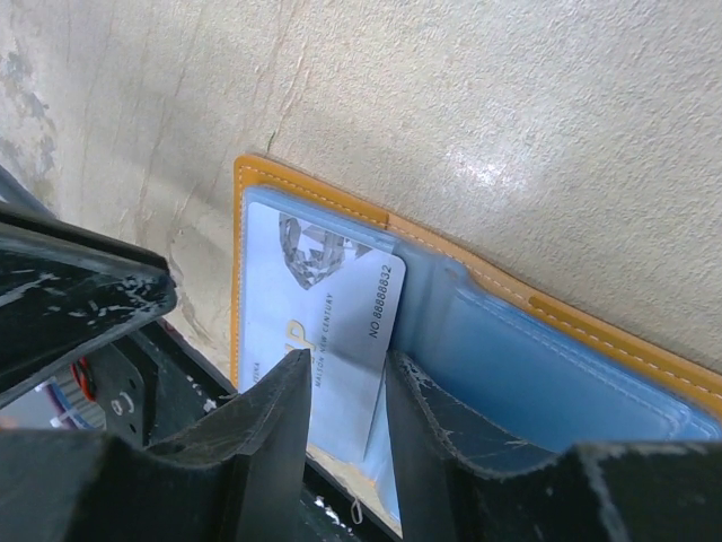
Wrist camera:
more distant: the spot at (217, 106) or the spot at (232, 515): The spot at (217, 106)
the spot at (298, 105) depth from viewpoint: 14.1 centimetres
the spot at (241, 256) vs the spot at (596, 261) nearer: The spot at (596, 261)
nearer to lens (the spot at (282, 381) / the spot at (293, 357)): The spot at (282, 381)
distance from the spot at (241, 256) to the spot at (298, 105): 5.3 centimetres
